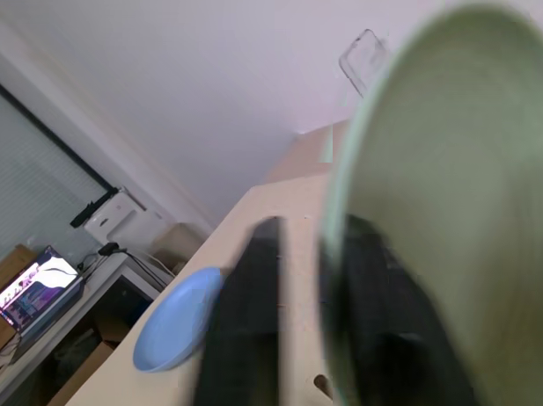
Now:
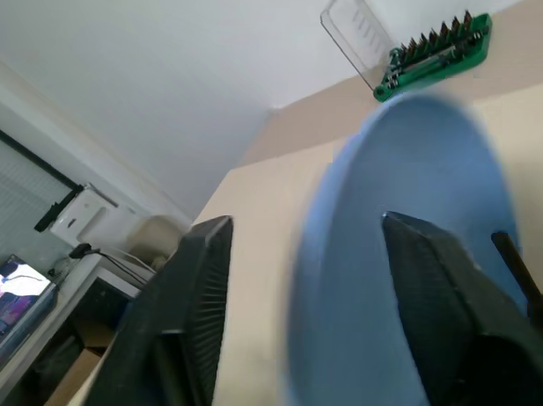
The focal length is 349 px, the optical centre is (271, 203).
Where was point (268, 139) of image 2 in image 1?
[288, 162]
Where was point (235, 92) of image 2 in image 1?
[263, 116]
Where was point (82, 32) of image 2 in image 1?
[133, 53]
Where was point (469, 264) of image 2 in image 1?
on the gripper
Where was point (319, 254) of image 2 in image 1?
moved
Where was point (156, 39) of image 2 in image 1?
[196, 64]
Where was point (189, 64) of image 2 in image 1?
[224, 88]
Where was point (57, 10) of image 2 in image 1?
[114, 34]
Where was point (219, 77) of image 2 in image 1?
[249, 102]
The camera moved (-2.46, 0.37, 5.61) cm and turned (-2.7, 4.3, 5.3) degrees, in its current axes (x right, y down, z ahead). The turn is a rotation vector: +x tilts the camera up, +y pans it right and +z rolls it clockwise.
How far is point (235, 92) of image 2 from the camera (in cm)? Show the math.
In image 1: (263, 116)
Lens distortion: small
With the camera's turn undone = (263, 116) rotated by (2.7, -4.3, -5.3) degrees = (228, 100)
Parallax in y = 100 - 92 = 8 px, too small to triangulate
Depth by eye ≈ 85.0 cm
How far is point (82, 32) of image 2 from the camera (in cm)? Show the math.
In image 1: (133, 53)
Lens distortion: small
With the camera's turn undone = (133, 53) rotated by (2.7, -4.3, -5.3) degrees = (83, 43)
Parallax in y = 43 - 32 = 11 px
Pixels from centre = 43 - 203 = -160 px
Depth = (focal length * move down - pixels from centre * move ahead) / parallax = (349 * 0.37 - (-160) * 5.61) / 11 = (129.13 - (-897.6)) / 11 = 1026.73 / 11 = 93.3 cm
